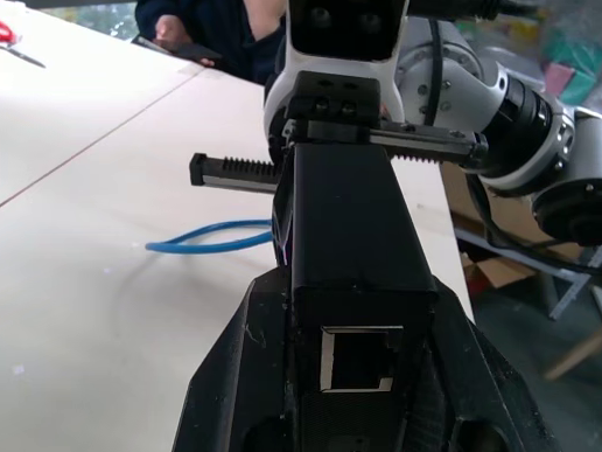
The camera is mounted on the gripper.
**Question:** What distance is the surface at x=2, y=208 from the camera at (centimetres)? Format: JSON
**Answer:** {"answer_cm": 32.8}

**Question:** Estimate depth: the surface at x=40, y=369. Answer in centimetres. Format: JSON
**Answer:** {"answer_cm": 23.5}

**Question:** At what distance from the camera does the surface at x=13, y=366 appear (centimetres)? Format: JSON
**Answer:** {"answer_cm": 23.2}

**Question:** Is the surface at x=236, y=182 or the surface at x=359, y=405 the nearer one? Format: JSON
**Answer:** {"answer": "surface at x=359, y=405"}

